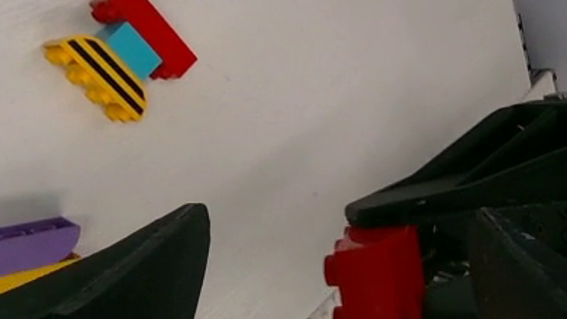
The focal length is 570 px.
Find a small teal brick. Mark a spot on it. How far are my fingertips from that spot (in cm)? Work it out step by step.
Where the fingertips would meet: pixel (334, 217), depth: about 14.9 cm
Small teal brick: pixel (121, 35), depth: about 32.9 cm
Ahead = object depth - fingertip depth = 32.9 - 14.9 = 18.0 cm
Right of the fingertips: about -13.1 cm
Down from the fingertips: about -8.5 cm
Straight-line distance = sqrt(ahead^2 + right^2 + down^2) = sqrt(18.0^2 + (-13.1)^2 + (-8.5)^2) = 23.8 cm
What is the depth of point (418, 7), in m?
0.563
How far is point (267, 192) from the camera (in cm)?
45.3
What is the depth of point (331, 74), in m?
0.489
